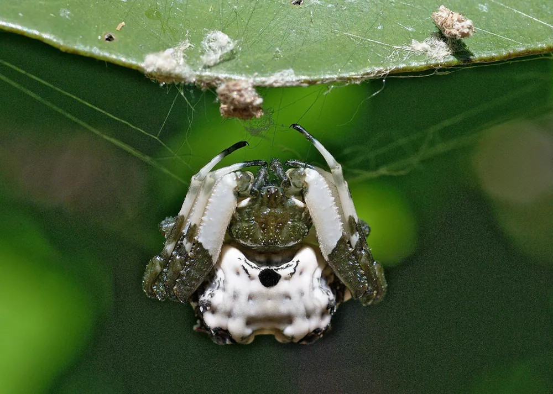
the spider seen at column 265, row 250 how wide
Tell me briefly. roughly 1.4 cm
